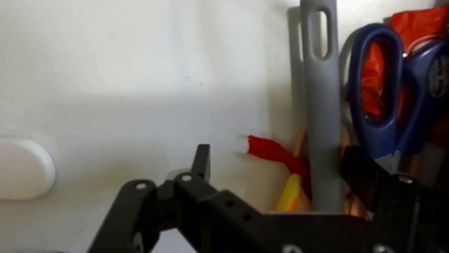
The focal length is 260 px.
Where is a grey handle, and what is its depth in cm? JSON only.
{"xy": [321, 83], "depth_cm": 15.2}
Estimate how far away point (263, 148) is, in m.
0.17
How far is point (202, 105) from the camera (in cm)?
17.2
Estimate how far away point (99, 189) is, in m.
0.19
